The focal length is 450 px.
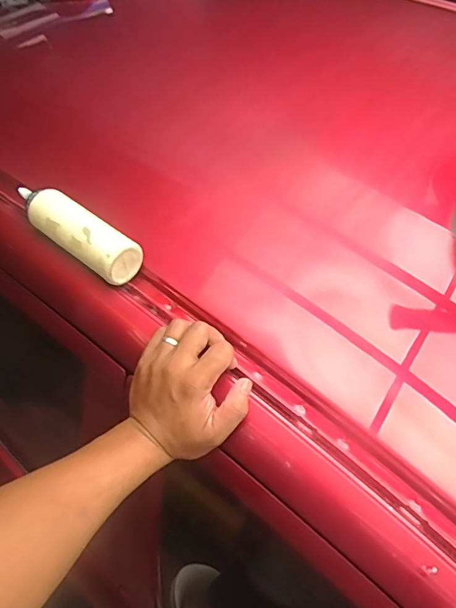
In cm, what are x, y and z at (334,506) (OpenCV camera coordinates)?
(9.8, 18.6, 41.7)

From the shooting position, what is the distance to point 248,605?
117.2 centimetres

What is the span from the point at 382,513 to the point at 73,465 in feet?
0.891

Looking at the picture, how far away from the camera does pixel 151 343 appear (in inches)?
17.94

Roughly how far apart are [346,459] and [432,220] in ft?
1.052

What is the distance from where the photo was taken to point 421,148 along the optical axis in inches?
25.10

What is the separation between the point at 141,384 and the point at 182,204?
0.801 feet

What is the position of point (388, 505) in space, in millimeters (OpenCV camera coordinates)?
(144, 181, 407)

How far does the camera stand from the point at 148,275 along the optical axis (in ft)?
1.769

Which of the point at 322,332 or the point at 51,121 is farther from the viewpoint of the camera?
the point at 51,121

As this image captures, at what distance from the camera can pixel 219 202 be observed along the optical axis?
574 mm

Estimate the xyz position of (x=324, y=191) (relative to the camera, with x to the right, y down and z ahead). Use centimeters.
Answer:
(12.3, -14.4, 58.1)

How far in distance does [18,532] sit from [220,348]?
0.213 m

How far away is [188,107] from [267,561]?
2.333 ft

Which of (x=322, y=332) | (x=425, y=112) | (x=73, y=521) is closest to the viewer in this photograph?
(x=73, y=521)

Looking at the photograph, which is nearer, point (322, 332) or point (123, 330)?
point (322, 332)

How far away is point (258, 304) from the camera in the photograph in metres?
0.506

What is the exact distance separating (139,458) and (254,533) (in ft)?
1.423

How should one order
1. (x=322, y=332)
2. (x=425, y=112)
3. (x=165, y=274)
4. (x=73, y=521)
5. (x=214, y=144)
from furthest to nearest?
(x=425, y=112), (x=214, y=144), (x=165, y=274), (x=322, y=332), (x=73, y=521)

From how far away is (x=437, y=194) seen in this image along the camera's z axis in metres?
0.588

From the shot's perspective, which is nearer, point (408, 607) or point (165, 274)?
point (408, 607)

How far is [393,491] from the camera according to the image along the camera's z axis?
416 millimetres

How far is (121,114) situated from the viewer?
0.636 meters
